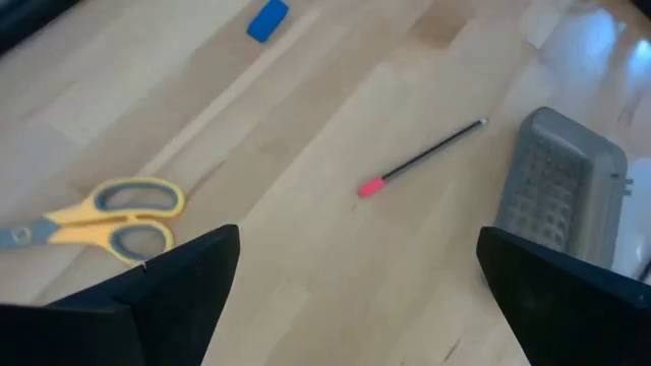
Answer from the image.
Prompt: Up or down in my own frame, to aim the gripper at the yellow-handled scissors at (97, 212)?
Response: down

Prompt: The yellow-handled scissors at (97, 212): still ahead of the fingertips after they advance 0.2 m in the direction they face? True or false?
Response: false

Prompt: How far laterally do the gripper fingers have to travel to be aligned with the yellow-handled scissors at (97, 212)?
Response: 7.9 in left

